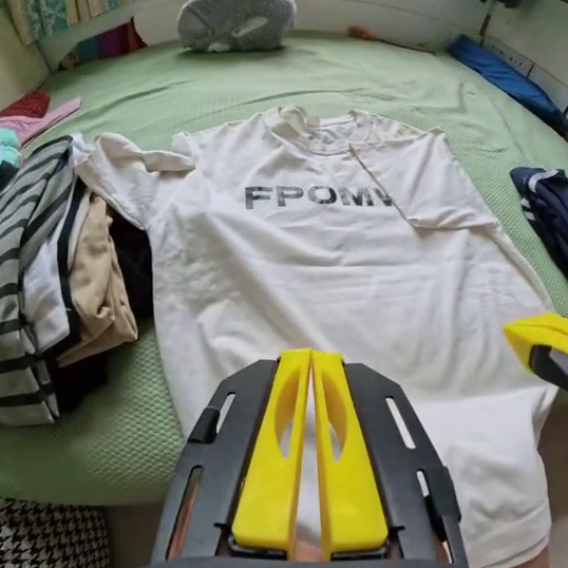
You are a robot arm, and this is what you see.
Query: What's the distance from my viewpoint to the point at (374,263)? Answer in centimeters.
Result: 36.9 cm
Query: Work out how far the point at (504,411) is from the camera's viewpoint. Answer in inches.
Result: 9.9 in
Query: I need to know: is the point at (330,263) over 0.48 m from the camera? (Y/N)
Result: N
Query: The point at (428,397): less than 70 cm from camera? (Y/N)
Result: Y
